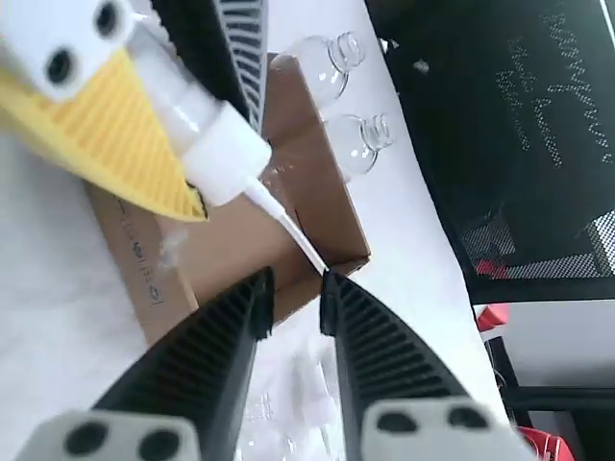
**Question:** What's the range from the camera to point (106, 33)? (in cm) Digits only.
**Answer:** 6.6

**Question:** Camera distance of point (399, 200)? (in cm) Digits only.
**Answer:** 45.1

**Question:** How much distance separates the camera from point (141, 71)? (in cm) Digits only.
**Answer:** 9.2

